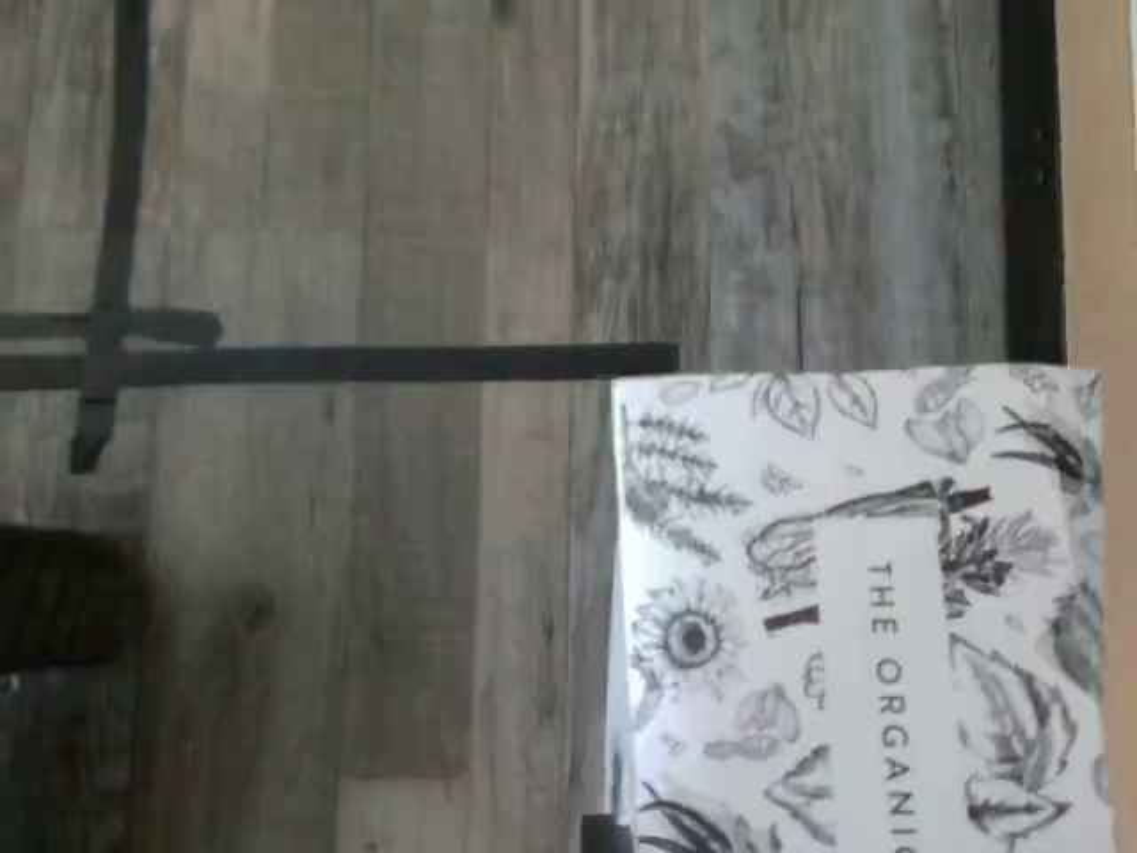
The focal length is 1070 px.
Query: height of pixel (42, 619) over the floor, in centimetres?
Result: 14.7 centimeters
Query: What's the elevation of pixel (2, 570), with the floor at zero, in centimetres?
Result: 16.8 centimeters
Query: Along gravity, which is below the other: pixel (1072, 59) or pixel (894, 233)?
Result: pixel (894, 233)
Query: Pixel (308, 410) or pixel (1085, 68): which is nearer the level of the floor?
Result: pixel (308, 410)
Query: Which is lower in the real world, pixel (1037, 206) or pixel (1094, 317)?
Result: pixel (1037, 206)
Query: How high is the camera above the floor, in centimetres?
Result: 54.5 centimeters
